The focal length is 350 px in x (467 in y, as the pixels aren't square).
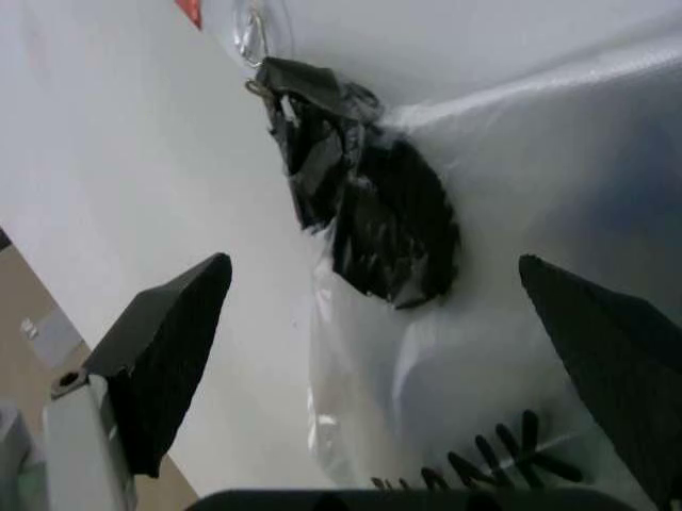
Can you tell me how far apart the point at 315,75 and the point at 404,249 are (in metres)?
0.070

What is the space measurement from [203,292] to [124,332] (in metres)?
0.024

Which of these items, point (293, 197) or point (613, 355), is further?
point (293, 197)

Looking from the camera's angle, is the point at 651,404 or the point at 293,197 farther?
the point at 293,197

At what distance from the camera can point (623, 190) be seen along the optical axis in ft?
0.358

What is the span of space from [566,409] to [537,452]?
0.025 metres

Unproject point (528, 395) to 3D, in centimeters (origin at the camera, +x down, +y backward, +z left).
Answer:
(4.5, -15.1, -8.3)

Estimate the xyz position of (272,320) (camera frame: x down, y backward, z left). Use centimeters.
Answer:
(4.1, -29.8, 5.7)

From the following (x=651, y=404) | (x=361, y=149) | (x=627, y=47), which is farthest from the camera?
(x=361, y=149)

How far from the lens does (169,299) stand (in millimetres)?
88

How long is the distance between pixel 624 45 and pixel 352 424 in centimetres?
20.6

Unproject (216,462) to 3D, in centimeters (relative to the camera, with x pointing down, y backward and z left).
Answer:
(27.3, -61.1, 21.6)

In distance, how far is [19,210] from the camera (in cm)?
64.4

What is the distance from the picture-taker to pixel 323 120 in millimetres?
154

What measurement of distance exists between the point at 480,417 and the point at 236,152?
0.627 ft

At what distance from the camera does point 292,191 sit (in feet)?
0.573

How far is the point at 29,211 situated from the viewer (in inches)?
24.06

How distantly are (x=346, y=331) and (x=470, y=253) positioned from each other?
0.095m

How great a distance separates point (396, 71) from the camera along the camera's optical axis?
0.498 ft

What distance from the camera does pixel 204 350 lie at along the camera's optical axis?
10.2 centimetres

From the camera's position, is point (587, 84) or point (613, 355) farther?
point (587, 84)

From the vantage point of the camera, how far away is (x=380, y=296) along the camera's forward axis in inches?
6.68

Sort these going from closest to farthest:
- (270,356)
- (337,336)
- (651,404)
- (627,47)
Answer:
(651,404) < (627,47) < (337,336) < (270,356)
